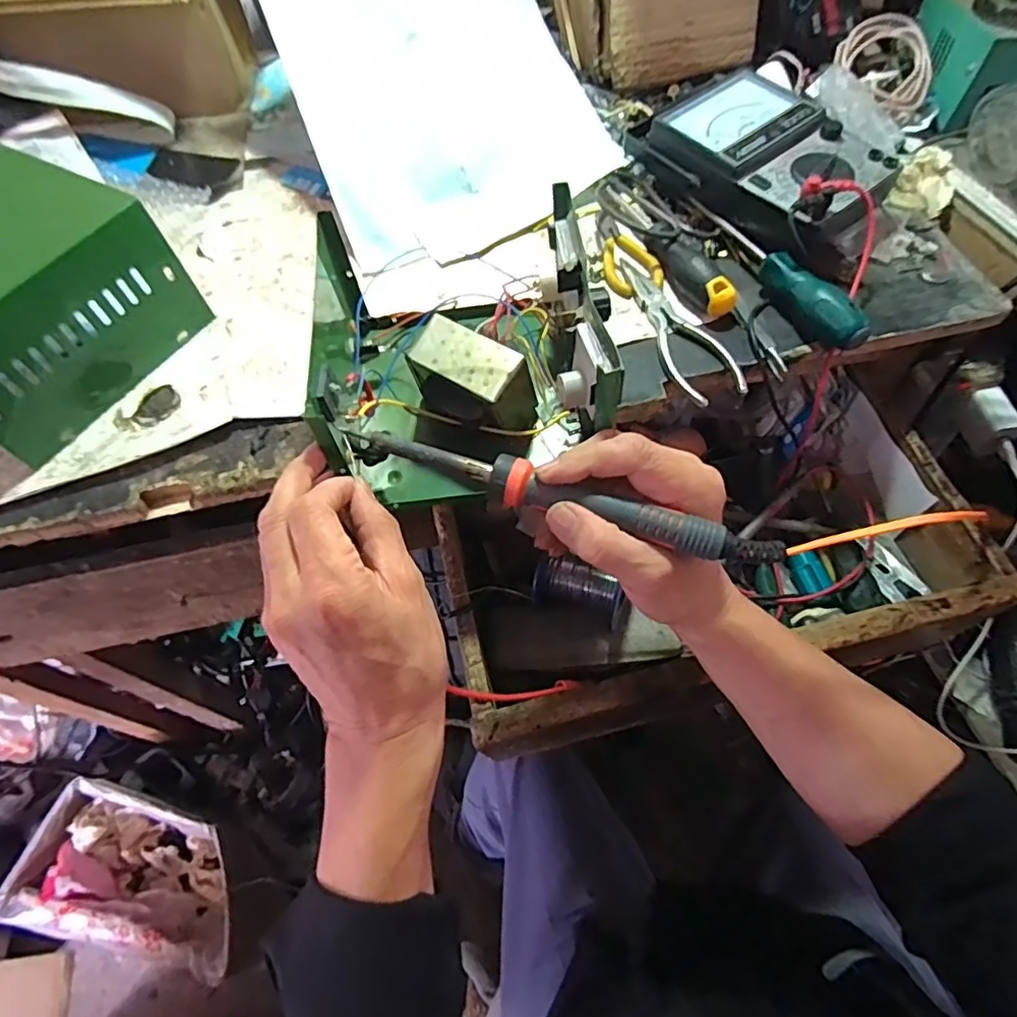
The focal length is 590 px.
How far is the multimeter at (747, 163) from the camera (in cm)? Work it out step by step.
Edges: (626, 143), (850, 268)
True size across the view ≈ 20.7 cm
Size in the image = sqrt((850 - 626)^2 + (268 - 143)^2) = 257 px
Depth = focal length * true size / size in the image = 590 * 20.7 / 257 = 47.5 cm
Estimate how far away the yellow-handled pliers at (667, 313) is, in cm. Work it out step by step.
Edges: (614, 233), (740, 395)
True size across the view ≈ 15.5 cm
Size in the image = sqrt((740 - 614)^2 + (395 - 233)^2) = 205 px
Depth = focal length * true size / size in the image = 590 * 15.5 / 205 = 44.6 cm
